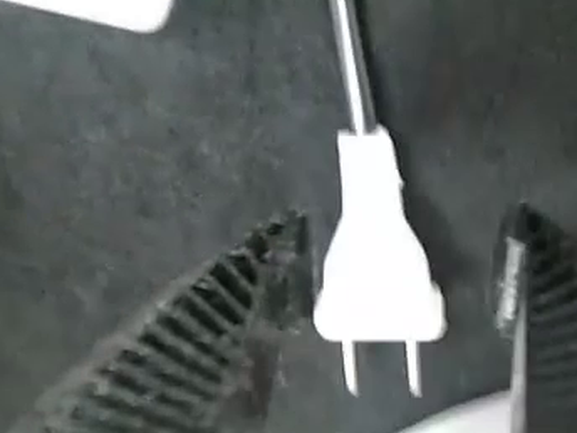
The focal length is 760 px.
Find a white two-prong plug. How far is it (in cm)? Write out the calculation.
Position in the image: (381, 294)
Endpoints: (379, 342), (384, 130)
Apparent size = √((384 − 379)² + (342 − 130)²) = 212 px
True size ≈ 3.9 cm
Distance = focal length × true size / apparent size = 760 × 3.9 / 212 = 14.0 cm
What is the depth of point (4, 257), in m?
0.156
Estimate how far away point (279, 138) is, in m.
0.141
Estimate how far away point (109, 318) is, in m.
0.160
